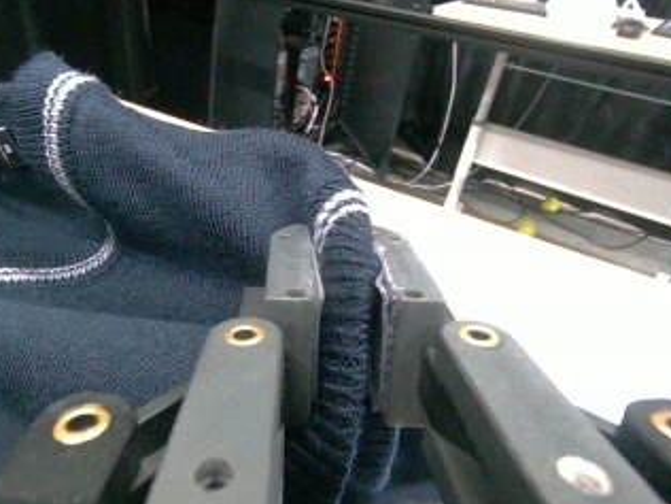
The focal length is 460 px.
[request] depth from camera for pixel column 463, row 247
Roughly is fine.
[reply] ~439 mm
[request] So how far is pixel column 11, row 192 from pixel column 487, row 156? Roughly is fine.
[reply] ~1601 mm
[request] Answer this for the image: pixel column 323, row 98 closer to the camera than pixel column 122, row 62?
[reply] no
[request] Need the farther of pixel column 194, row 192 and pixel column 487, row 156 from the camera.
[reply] pixel column 487, row 156
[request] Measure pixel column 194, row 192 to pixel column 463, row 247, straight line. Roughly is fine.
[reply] ~332 mm
